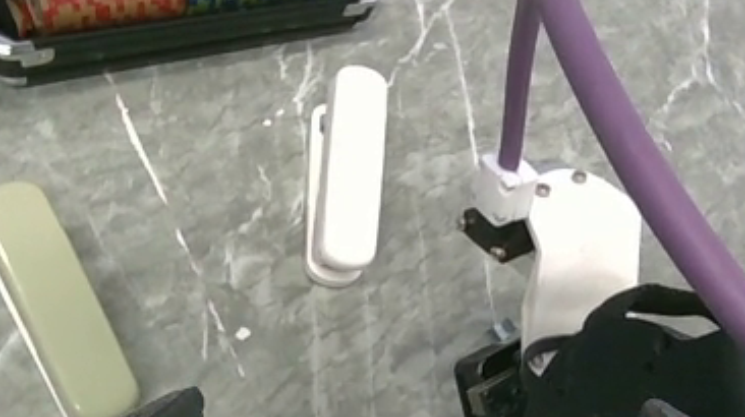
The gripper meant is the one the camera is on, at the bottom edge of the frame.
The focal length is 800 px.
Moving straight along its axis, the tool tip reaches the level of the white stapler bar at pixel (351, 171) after 22.1 cm.
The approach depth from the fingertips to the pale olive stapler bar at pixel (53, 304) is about 12.1 cm.
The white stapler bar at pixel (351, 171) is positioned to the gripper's left.
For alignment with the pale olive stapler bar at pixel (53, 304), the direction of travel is left.
